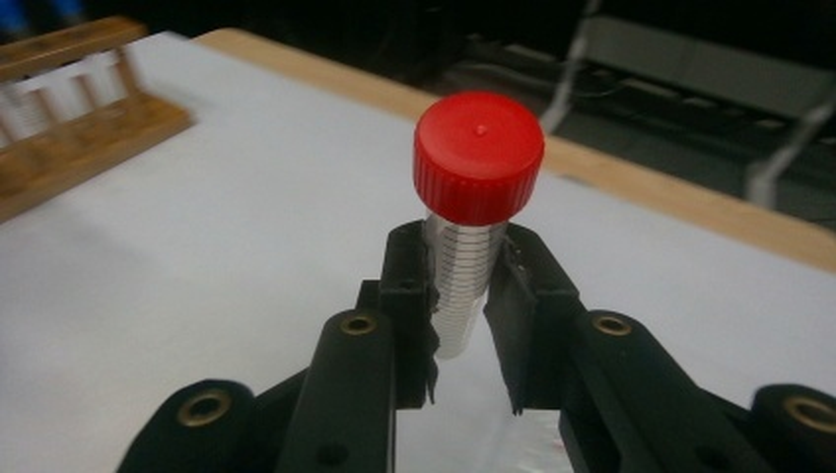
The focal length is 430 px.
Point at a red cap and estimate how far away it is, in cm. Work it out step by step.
Location: (478, 131)
Opposite edges: (479, 93), (479, 225)
Apparent size = 225 − 93 = 132 px
Real size ≈ 1.9 cm
Depth = focal length × real size ÷ apparent size = 430 × 1.9 ÷ 132 = 6.2 cm
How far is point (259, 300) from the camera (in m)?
0.284
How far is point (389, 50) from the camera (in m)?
1.551
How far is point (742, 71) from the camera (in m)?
1.350
